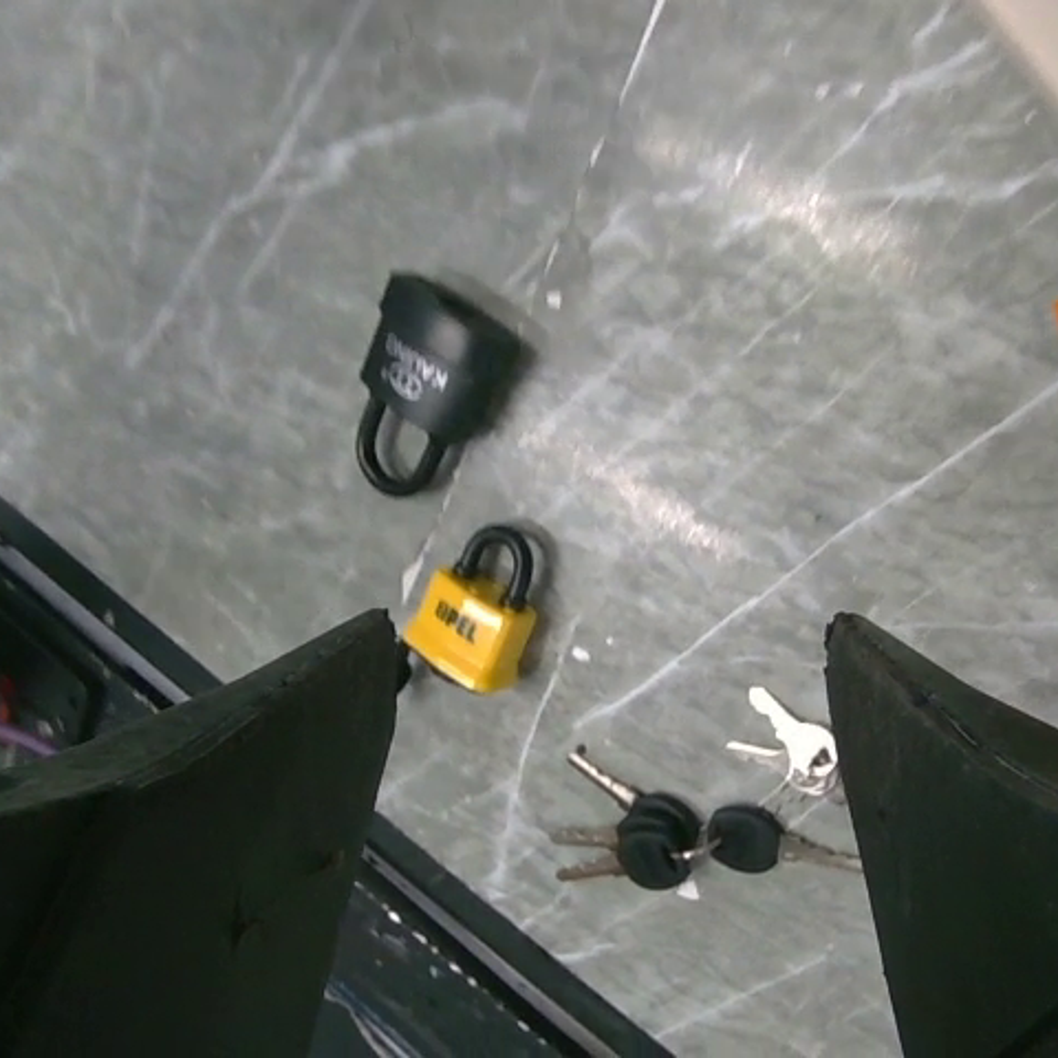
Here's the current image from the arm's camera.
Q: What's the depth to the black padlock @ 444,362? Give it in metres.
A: roughly 0.332 metres
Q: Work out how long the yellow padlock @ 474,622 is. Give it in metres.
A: roughly 0.064 metres
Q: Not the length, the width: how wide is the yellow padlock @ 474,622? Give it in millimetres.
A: roughly 45 millimetres
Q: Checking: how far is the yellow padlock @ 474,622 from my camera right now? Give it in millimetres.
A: roughly 343 millimetres
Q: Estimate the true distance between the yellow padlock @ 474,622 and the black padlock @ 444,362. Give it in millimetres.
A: roughly 102 millimetres
